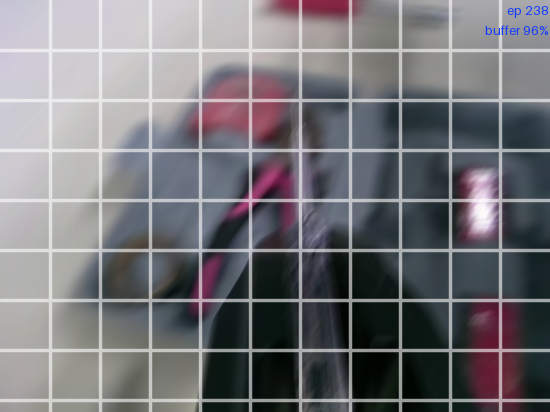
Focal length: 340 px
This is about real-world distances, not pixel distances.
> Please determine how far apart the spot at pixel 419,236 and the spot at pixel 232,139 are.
distance from the spot at pixel 419,236 to the spot at pixel 232,139 is roughly 12.9 cm
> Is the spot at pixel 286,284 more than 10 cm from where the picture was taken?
no
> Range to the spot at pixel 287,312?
The camera is separated from the spot at pixel 287,312 by 6.2 cm.
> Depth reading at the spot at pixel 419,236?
The spot at pixel 419,236 has a depth from the camera of 18.0 cm.
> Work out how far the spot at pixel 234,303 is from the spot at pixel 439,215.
distance from the spot at pixel 234,303 to the spot at pixel 439,215 is roughly 15.3 cm
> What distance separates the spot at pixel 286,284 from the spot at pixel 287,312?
The spot at pixel 287,312 lies at a distance from the spot at pixel 286,284 of about 0.7 cm.
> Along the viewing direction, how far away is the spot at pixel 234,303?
The spot at pixel 234,303 sits 6.8 cm from the camera.
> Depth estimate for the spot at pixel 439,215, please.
The distance from the camera to the spot at pixel 439,215 is 18.4 cm.
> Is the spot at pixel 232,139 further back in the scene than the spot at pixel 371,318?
yes
